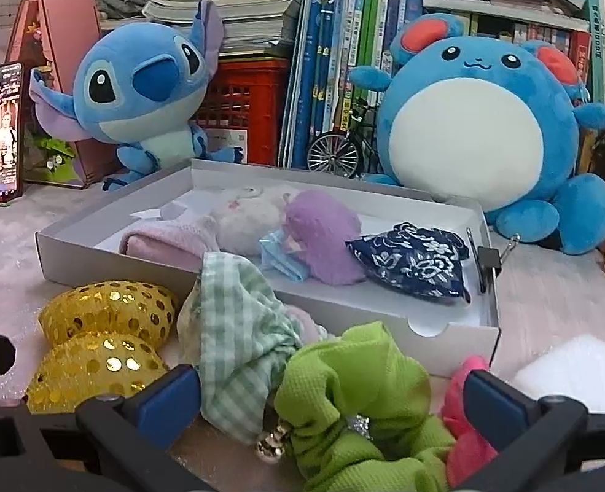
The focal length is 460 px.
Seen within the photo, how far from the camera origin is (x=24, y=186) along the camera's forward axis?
48.5cm

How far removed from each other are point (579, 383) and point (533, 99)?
29.7 centimetres

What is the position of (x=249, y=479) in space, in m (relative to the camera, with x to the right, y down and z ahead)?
(-0.023, 0.092, 0.164)

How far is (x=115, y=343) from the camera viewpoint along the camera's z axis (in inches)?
7.21

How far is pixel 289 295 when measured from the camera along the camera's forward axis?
0.23 meters

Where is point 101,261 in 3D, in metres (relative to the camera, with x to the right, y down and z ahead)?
(-0.123, 0.009, 0.261)

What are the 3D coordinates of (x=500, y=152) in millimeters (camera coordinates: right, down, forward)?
(171, -83, 368)

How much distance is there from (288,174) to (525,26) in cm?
33.5

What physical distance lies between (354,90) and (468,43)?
0.538 feet

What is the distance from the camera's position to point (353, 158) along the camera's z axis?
54.1cm

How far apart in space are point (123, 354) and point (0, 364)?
0.07 metres

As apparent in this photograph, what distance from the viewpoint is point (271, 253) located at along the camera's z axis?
0.31m

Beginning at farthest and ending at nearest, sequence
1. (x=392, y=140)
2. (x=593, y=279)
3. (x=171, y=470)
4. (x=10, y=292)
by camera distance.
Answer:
(x=392, y=140), (x=593, y=279), (x=10, y=292), (x=171, y=470)

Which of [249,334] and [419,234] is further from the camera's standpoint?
[419,234]

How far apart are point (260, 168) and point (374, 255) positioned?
20.7cm

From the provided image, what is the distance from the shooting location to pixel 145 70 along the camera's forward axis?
386mm

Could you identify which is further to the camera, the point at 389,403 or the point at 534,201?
the point at 534,201

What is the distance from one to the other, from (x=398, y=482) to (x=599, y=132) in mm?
457

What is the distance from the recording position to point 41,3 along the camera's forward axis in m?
0.41

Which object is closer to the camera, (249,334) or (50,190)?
(249,334)

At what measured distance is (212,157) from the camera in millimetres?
488

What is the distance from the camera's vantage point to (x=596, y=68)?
0.44 metres

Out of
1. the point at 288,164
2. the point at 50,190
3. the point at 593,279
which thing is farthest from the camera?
the point at 288,164
